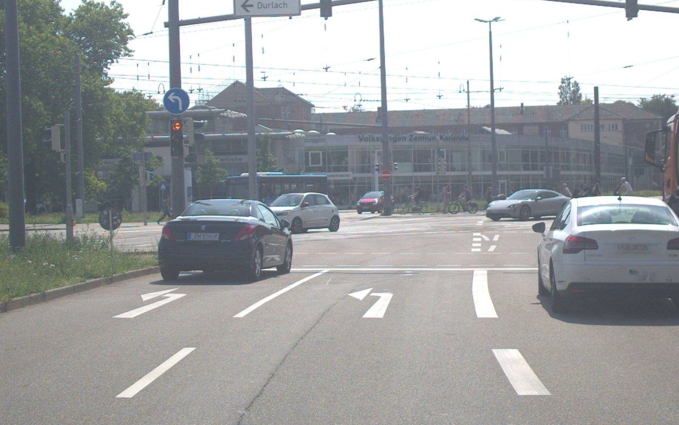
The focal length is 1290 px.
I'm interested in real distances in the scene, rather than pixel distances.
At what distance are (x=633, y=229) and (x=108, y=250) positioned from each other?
12871 mm

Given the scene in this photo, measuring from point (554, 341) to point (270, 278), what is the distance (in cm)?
926

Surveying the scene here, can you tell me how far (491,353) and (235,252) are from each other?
9651mm

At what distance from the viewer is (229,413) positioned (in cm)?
885

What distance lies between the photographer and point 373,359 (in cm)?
1173

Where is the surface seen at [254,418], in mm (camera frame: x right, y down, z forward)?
(-568, 1366, 8585)

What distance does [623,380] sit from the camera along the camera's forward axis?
10428 mm

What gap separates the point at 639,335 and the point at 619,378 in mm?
3475

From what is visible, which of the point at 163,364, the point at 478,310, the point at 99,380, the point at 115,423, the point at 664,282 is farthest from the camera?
the point at 478,310

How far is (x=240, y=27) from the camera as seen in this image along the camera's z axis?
28.5m

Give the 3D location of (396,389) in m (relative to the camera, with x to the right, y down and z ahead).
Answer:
(0.45, 1.37, 10.03)

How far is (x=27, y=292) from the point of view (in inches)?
652

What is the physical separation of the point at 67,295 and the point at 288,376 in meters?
8.07

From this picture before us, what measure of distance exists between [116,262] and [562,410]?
13.5m

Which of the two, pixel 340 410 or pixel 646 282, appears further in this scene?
pixel 646 282

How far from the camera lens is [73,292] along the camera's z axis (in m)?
18.3

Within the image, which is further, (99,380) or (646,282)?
(646,282)

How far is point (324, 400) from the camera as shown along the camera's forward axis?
30.6ft

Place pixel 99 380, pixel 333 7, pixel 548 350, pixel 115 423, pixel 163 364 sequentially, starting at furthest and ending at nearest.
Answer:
pixel 333 7 → pixel 548 350 → pixel 163 364 → pixel 99 380 → pixel 115 423

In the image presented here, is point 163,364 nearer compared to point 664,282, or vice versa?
point 163,364

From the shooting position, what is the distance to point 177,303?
17.4 meters

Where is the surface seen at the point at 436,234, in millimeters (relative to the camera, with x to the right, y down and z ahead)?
(3171, 725, 42058)

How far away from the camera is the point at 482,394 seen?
9746mm
